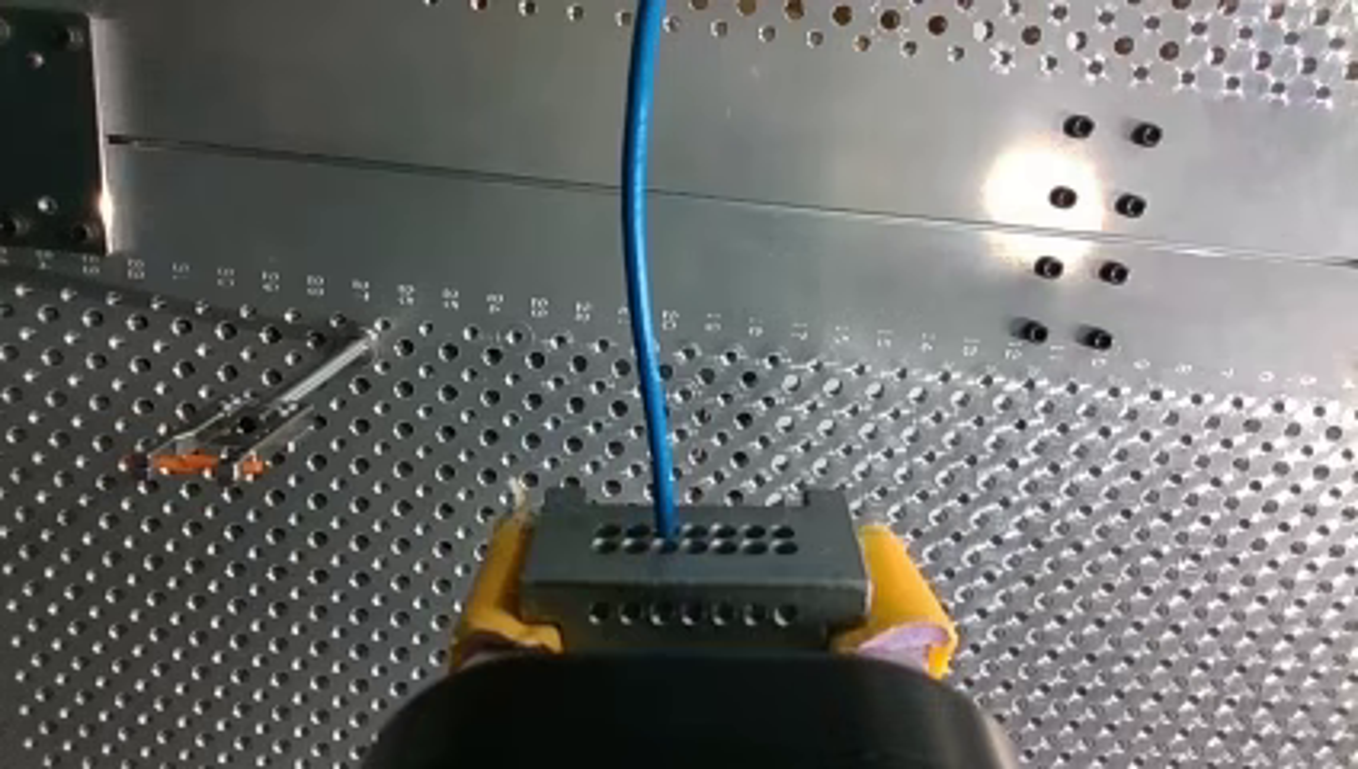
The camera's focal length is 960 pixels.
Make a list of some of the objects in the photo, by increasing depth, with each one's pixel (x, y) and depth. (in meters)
metal tool: [238, 440]; 0.305 m
black metal plate: [49, 126]; 0.409 m
black screw: [1077, 126]; 0.412 m
black screw: [11, 225]; 0.420 m

